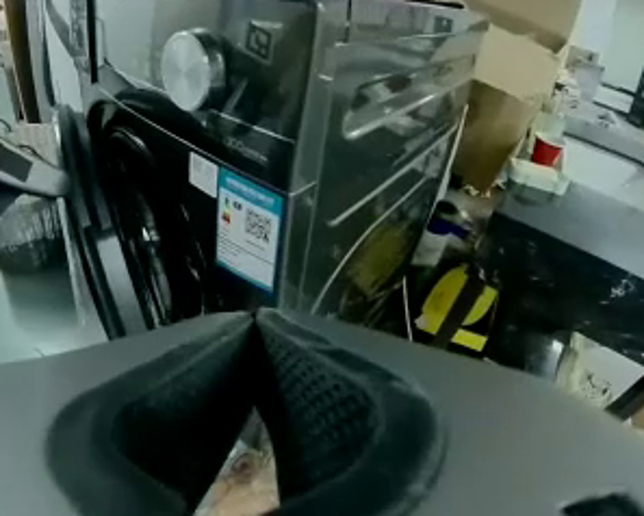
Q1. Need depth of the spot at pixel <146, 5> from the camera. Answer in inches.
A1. 8.5 inches

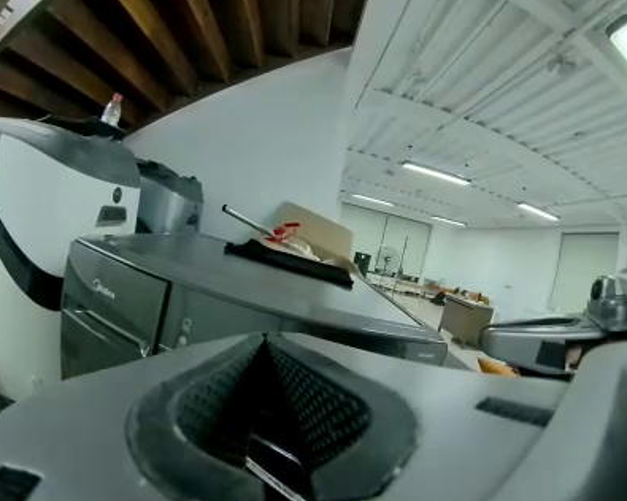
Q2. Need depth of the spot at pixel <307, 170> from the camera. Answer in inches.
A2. 67.4 inches

